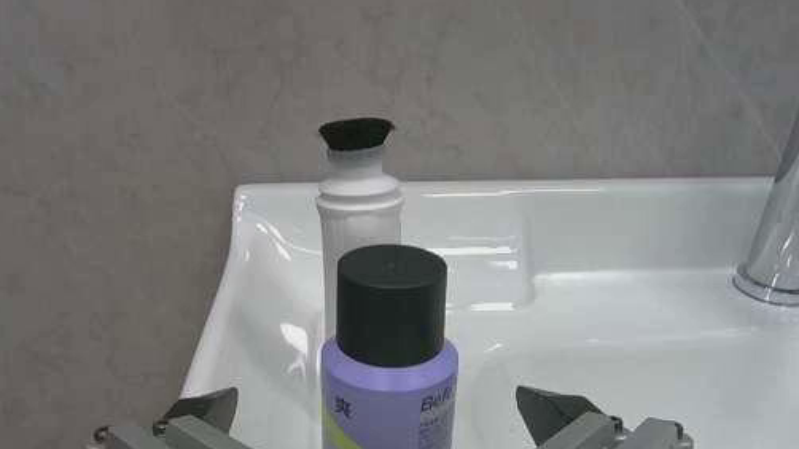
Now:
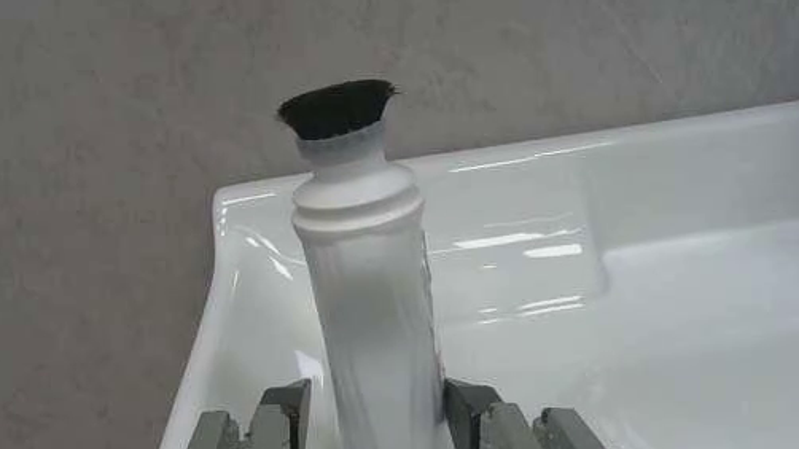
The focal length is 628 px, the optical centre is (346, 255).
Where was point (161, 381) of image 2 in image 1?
[164, 340]
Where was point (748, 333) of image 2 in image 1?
[629, 343]
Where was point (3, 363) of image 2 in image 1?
[34, 308]
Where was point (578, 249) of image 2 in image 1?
[516, 265]
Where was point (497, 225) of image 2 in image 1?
[454, 241]
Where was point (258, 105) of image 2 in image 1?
[281, 124]
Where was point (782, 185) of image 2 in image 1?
[676, 240]
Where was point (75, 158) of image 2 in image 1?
[128, 146]
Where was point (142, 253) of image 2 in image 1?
[167, 230]
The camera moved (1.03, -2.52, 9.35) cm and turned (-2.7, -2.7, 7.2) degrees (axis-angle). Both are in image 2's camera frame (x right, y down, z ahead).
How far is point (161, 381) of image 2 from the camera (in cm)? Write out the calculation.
Same point in image 1: (164, 340)
Lens distortion: small
Without the rotation = (164, 340) rotated by (2.7, 2.7, -7.2) degrees = (207, 329)
Shift in y = 329 - 381 = -52 px
Pixels from centre = 329 - 255 = 74 px
Depth = (focal length * move down - pixels from centre * move ahead) / shift = (628 * (-2.52) - 74 * 9.35) / (-52) = (-1582.56 - 691.9) / (-52) = -2274.46 / (-52) = 43.7 cm
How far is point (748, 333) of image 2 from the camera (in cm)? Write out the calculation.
Same point in image 1: (629, 343)
Lens distortion: small
Without the rotation = (629, 343) rotated by (2.7, 2.7, -7.2) degrees = (671, 276)
Shift in x = 671 - 748 = -77 px
Pixels from centre = 671 - 346 = 325 px
Depth = (focal length * move right - pixels from centre * move ahead) / shift = (628 * 1.03 - 325 * 9.35) / (-77) = (646.84 - 3038.75) / (-77) = -2391.91 / (-77) = 31.1 cm
